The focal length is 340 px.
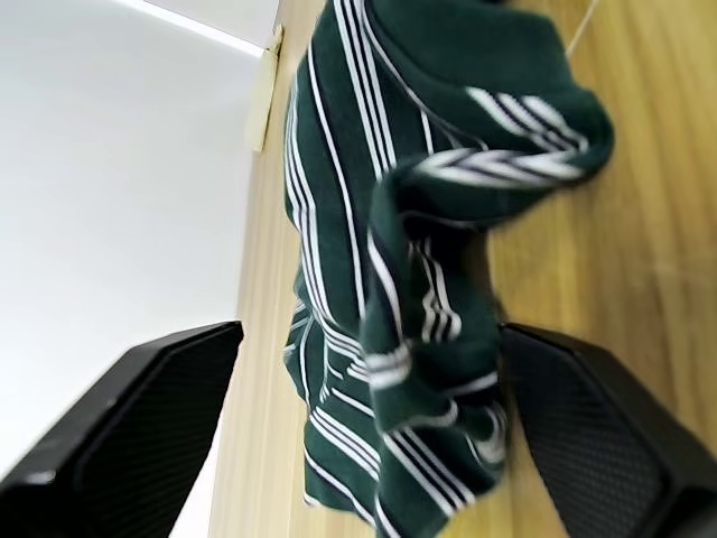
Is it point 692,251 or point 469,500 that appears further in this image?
point 469,500

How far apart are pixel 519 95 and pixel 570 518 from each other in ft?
0.330

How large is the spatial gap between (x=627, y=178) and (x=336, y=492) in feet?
0.545

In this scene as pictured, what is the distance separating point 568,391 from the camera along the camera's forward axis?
6.5cm

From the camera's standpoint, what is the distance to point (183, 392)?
70mm

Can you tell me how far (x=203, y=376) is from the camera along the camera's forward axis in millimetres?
77

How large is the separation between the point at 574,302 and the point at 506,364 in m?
0.025

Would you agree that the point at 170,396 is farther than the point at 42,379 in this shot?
No

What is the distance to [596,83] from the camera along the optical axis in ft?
0.308

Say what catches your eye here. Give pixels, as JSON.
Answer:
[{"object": "T-shirt", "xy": [387, 235]}]

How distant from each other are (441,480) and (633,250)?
78 mm

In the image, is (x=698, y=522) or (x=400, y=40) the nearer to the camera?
(x=698, y=522)

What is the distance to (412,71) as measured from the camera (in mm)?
103

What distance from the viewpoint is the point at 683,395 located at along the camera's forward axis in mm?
71

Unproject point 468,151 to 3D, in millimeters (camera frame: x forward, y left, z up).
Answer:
(97, -31, 40)

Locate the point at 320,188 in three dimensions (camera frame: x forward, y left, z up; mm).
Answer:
(133, 16, 40)

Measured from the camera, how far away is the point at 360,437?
150 millimetres

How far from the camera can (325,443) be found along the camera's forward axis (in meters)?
0.167
